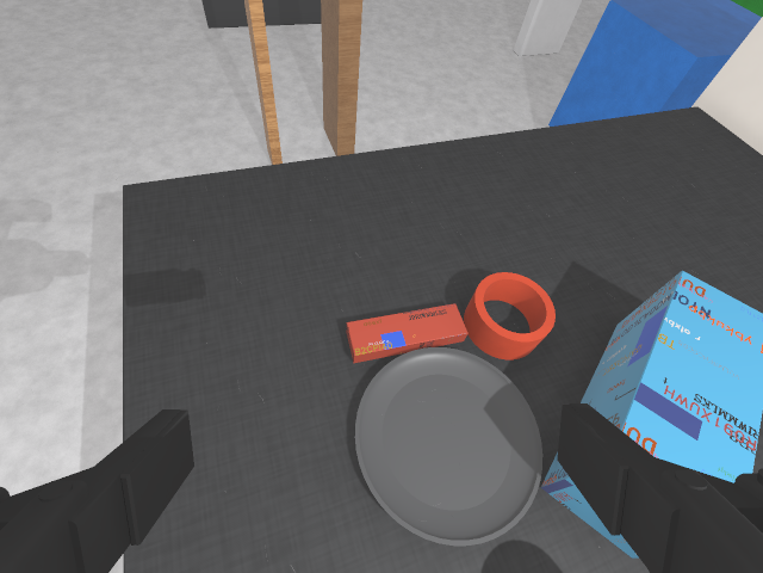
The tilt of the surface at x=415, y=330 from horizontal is 0°.
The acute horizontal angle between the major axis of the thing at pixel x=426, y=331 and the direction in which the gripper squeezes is 14°.
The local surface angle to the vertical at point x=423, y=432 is 90°.
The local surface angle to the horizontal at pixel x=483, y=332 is 89°.
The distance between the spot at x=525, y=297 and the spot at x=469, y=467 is 8.6 in.
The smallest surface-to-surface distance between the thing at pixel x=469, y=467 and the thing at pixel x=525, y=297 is 0.8 in.
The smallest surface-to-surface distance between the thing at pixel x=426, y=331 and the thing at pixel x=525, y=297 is 0.4 in.
